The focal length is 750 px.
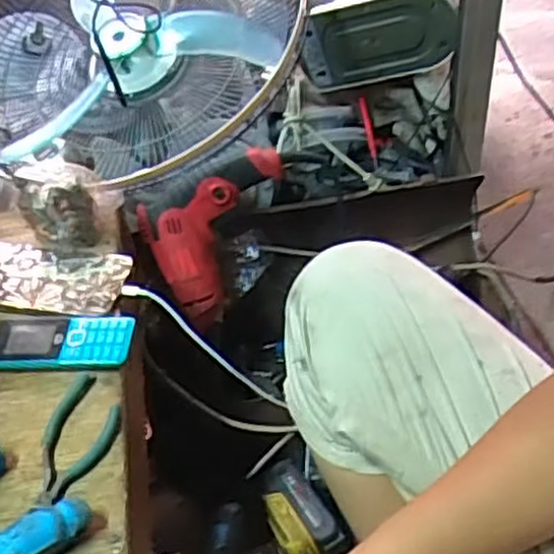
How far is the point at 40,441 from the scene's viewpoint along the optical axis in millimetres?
603

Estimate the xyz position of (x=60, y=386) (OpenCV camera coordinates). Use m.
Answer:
(-0.184, 0.093, 0.645)

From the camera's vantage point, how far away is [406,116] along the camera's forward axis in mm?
988

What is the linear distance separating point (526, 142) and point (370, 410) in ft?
3.463

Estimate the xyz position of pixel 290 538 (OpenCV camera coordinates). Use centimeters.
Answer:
(1.4, 27.4, 79.1)

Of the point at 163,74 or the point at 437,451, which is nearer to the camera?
the point at 437,451

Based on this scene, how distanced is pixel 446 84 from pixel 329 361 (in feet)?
1.706

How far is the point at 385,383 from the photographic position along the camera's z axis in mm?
519

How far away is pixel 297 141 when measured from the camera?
0.945 meters

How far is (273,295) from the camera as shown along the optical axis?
0.983m

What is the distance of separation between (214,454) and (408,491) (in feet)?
1.214

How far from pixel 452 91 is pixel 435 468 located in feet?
1.814

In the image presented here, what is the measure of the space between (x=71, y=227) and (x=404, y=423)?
0.398 meters

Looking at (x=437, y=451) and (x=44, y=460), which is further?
(x=44, y=460)

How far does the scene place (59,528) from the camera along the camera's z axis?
52.4cm

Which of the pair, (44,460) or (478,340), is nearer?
(478,340)

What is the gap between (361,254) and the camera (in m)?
0.563

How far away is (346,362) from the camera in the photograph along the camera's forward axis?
53.0 centimetres

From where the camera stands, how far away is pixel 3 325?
2.209 ft

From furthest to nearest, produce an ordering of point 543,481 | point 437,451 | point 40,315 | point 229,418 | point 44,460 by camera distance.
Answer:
point 229,418 → point 40,315 → point 44,460 → point 437,451 → point 543,481

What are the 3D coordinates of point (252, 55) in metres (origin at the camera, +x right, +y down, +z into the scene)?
(-0.028, -0.251, 0.852)

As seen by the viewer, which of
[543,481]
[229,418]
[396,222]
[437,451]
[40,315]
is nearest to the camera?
[543,481]

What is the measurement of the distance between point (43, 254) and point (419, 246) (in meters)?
0.485
